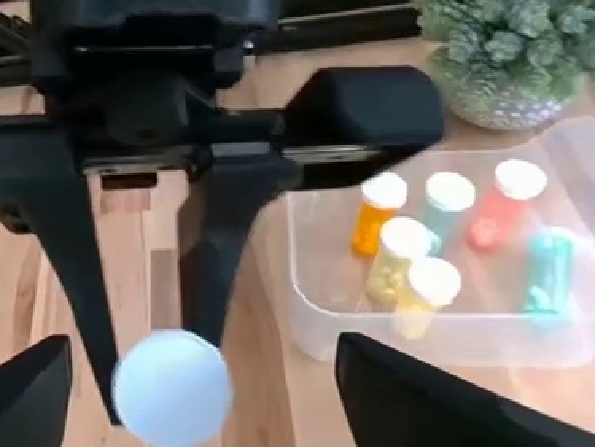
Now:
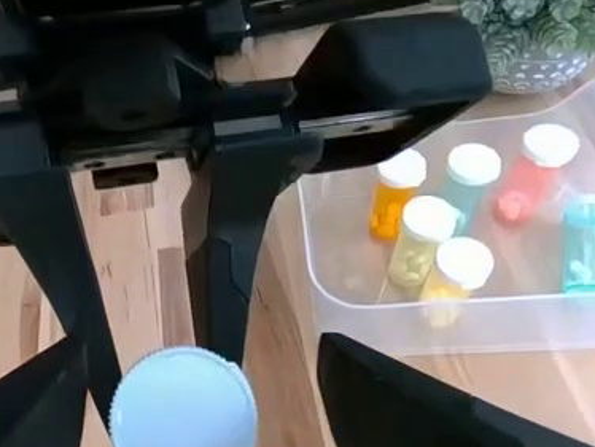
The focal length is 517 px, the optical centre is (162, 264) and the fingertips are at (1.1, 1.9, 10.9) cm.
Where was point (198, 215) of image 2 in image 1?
[192, 221]
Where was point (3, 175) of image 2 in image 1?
[32, 175]
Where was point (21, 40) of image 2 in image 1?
[56, 64]
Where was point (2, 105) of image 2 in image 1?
[35, 117]
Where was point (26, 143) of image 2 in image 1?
[53, 150]
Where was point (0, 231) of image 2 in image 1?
[23, 222]
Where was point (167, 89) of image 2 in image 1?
[177, 117]
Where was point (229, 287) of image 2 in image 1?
[217, 288]
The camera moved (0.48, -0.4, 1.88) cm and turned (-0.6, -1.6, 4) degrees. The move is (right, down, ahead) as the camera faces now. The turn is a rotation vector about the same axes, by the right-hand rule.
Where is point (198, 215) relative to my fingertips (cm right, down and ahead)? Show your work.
Same point in image 1: (192, 221)
Lens distortion: small
Corrected for the turn = (192, 221) rotated by (0.6, 1.6, -4) degrees = (203, 213)
Parallax in x = 203 - 198 = 5 px, too small to triangulate
Estimated depth ≈ 14.0 cm
Right of the camera = (x - centre x) × depth / focal length = (198 - 162) × 14.0 / 517 = 1.0 cm
Down from the camera = (y - centre y) × depth / focal length = (215 - 264) × 14.0 / 517 = -1.3 cm
From the fingertips = (right, down, depth) - fingertips = (1.0, -1.3, 14.0) - (1.1, 1.9, 10.9) = (-0.1, -3.2, 3.1) cm
Between the fingers? no
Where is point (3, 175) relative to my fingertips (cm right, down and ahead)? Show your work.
Same point in image 1: (32, 175)
Lens distortion: small
Corrected for the turn = (32, 175) rotated by (0.6, 1.6, -4) degrees = (41, 179)
Parallax in x = 41 - 3 = 38 px
Pixels from centre = 41 - 162 = -121 px
Depth = (focal length × move right - pixels from centre × move ahead) / parallax = (517 × 0.48 - (-121) × 1.88) / 38 = (248.16 - (-227.48)) / 38 = 475.64 / 38 = 12.5 cm
Right of the camera = (x - centre x) × depth / focal length = (3 - 162) × 12.5 / 517 = -3.8 cm
Down from the camera = (y - centre y) × depth / focal length = (175 - 264) × 12.5 / 517 = -2.2 cm
From the fingertips = (right, down, depth) - fingertips = (-3.8, -2.2, 12.5) - (1.1, 1.9, 10.9) = (-4.9, -4.1, 1.6) cm
Between the fingers? no
